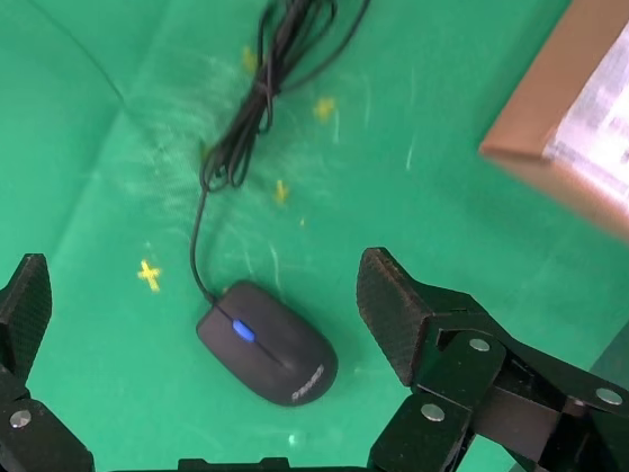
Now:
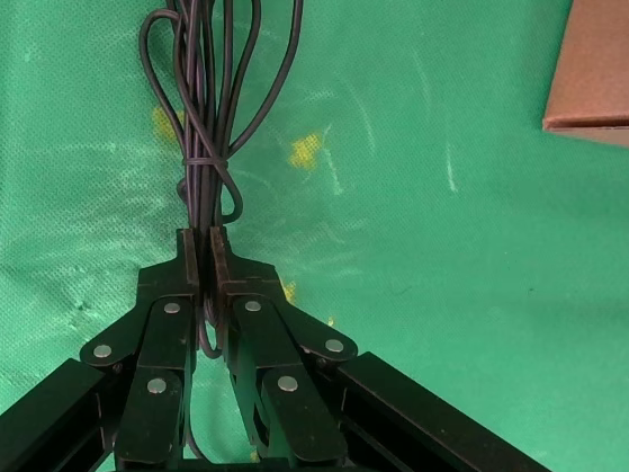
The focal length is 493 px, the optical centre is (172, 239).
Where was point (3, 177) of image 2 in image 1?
[147, 55]
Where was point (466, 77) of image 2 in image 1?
[440, 98]
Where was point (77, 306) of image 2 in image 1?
[159, 148]
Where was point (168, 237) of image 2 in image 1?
[225, 127]
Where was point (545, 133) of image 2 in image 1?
[478, 153]
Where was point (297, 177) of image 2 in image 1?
[314, 121]
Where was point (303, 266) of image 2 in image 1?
[298, 177]
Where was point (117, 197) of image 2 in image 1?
[205, 92]
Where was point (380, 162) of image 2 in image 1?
[368, 132]
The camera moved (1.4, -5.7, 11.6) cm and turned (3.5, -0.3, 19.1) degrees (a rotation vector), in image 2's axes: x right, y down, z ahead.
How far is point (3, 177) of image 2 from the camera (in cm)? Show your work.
In image 1: (147, 55)
Lens distortion: small
Without the rotation = (147, 55) rotated by (-3.5, 0.3, -19.1) degrees = (97, 106)
Parallax in x = 97 - 3 = 94 px
Pixels from centre = 97 - 172 = -75 px
Depth = (focal length * move right - pixels from centre * move ahead) / parallax = (493 * 1.4 - (-75) * 11.6) / 94 = (690.2 - (-870)) / 94 = 1560.2 / 94 = 16.6 cm
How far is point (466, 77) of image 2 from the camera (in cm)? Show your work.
In image 1: (440, 98)
Lens distortion: small
Without the rotation = (440, 98) rotated by (-3.5, 0.3, -19.1) degrees = (383, 51)
Parallax in x = 383 - 466 = -83 px
Pixels from centre = 383 - 172 = 211 px
Depth = (focal length * move right - pixels from centre * move ahead) / parallax = (493 * 1.4 - 211 * 11.6) / (-83) = (690.2 - 2447.6) / (-83) = -1757.4 / (-83) = 21.2 cm
